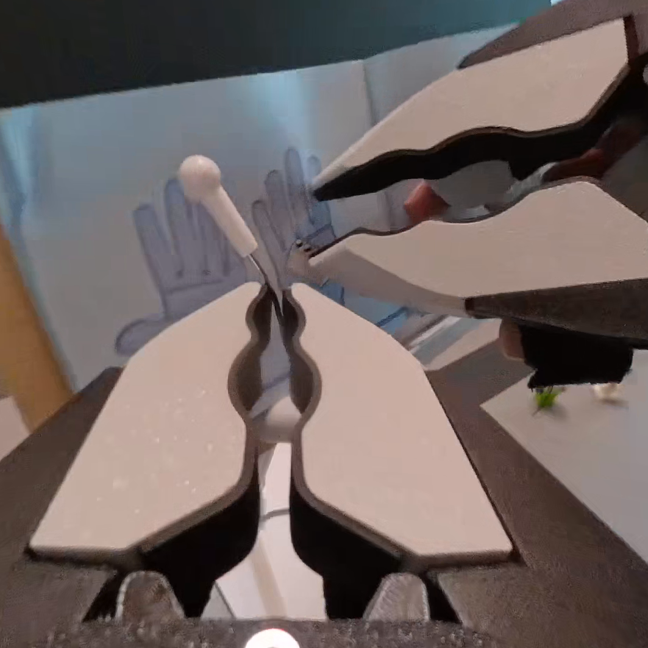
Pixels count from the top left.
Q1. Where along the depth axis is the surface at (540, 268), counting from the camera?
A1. 12.6 cm

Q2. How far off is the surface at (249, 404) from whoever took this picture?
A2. 10.5 cm

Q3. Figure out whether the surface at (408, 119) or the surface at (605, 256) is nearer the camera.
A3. the surface at (605, 256)

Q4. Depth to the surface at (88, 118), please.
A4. 11.6 cm

